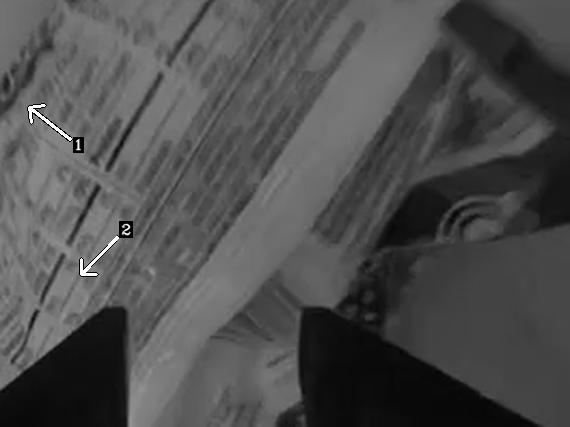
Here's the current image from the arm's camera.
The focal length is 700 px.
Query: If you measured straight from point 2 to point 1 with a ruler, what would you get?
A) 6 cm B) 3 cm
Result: B
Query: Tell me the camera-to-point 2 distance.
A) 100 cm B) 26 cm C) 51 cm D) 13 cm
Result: D
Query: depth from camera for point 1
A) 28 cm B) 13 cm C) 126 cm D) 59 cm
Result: B
